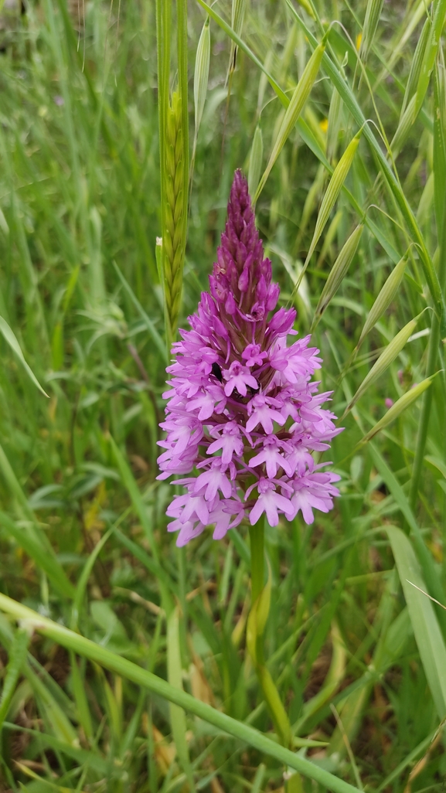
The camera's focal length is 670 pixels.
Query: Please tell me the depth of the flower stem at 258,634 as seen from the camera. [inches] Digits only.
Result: 5.7
